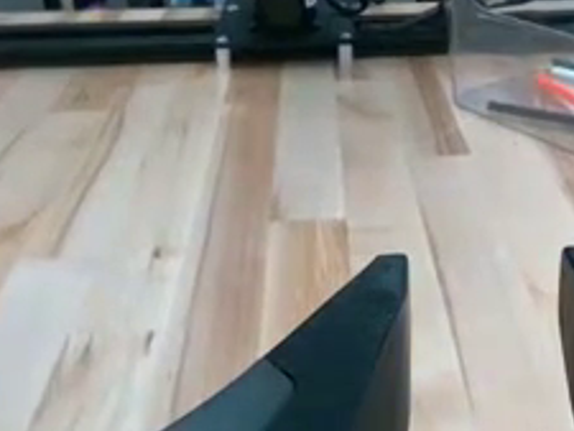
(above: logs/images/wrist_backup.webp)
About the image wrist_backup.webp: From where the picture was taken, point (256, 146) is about 58.2 centimeters away.
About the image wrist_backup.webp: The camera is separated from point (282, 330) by 39.5 centimeters.
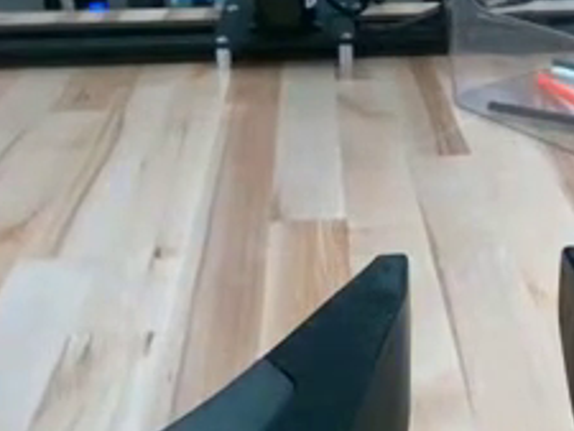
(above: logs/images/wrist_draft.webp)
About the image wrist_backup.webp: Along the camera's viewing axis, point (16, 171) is 56.4 centimeters out.
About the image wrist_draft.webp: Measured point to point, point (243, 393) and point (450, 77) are 64.7 centimeters apart.
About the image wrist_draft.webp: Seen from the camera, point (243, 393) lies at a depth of 7.0 centimeters.
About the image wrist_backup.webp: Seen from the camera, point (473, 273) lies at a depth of 42.3 centimeters.
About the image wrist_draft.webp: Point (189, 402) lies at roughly 35.7 centimeters from the camera.
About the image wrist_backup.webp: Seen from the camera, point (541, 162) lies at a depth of 53.5 centimeters.
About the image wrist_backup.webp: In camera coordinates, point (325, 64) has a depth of 73.7 centimeters.
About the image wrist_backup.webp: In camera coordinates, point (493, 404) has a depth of 33.9 centimeters.
